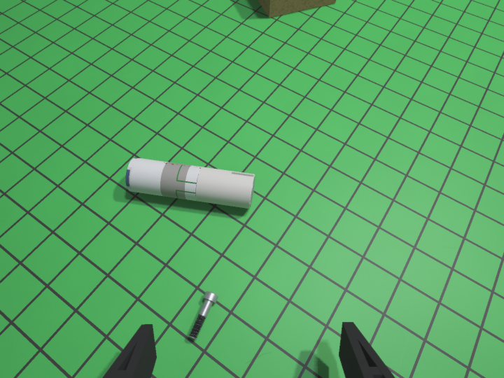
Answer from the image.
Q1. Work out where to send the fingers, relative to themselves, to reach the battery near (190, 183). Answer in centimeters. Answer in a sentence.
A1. Shift 2.8cm left, 4.7cm up and 5.6cm forward.

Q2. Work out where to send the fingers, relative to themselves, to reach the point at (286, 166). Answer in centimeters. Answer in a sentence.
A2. Shift 2.3cm right, 4.7cm up and 8.3cm forward.

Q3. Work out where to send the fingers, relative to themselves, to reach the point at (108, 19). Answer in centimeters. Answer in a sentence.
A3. Shift 10.7cm left, 13.5cm up and 18.7cm forward.

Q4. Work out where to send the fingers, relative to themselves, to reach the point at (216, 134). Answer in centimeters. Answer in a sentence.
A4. Shift 1.9cm left, 6.3cm up and 10.1cm forward.

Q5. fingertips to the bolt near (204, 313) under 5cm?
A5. Yes

